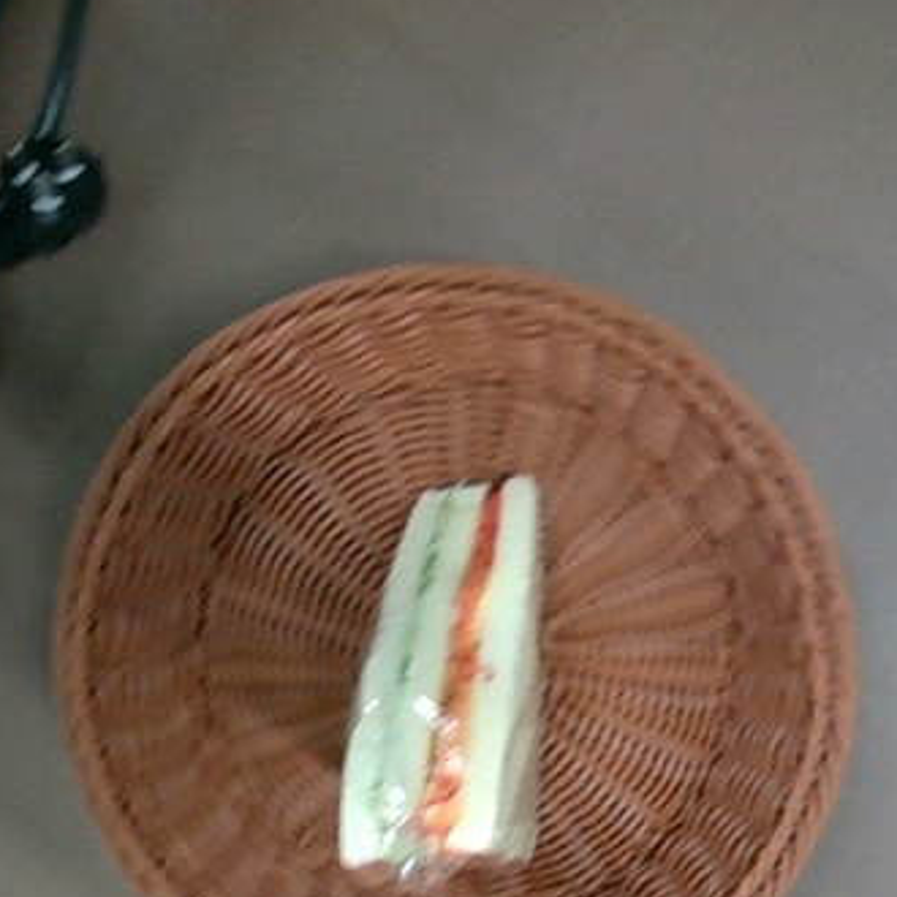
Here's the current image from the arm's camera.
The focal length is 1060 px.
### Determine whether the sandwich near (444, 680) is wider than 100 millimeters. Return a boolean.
False

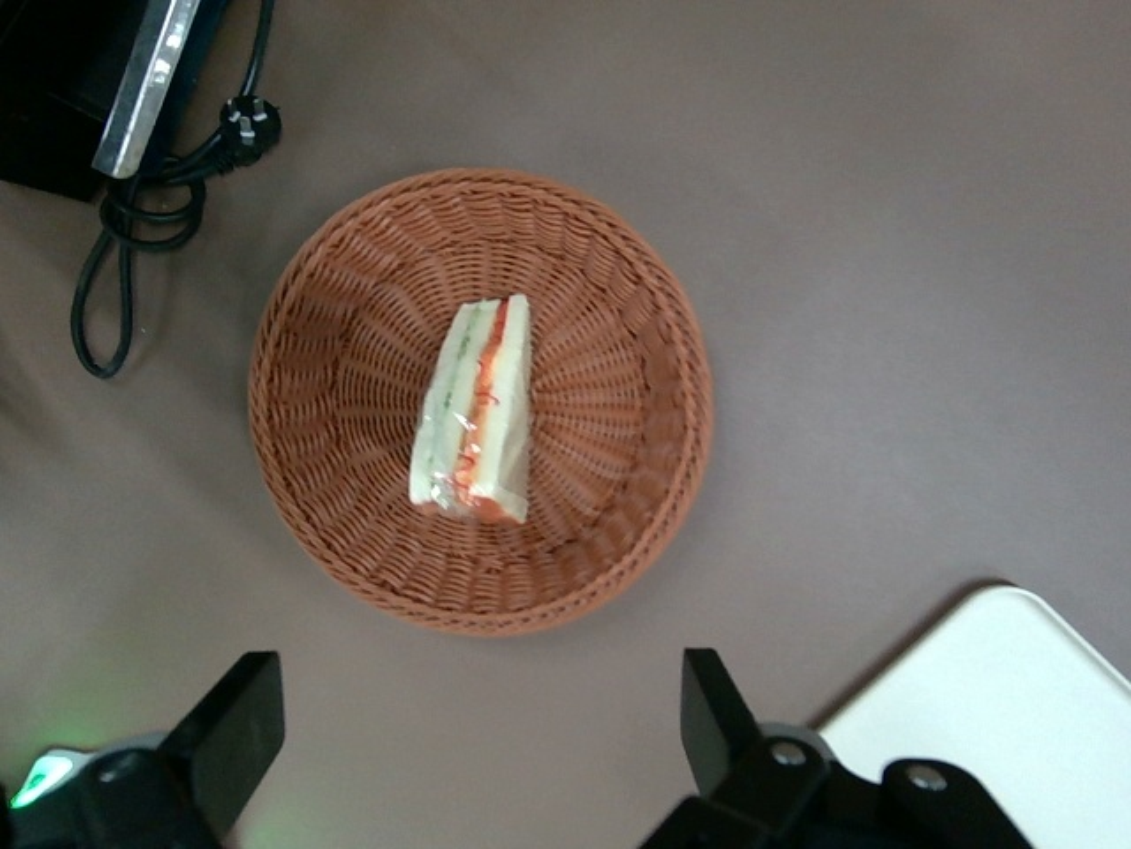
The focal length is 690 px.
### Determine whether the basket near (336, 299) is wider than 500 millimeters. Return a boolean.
False

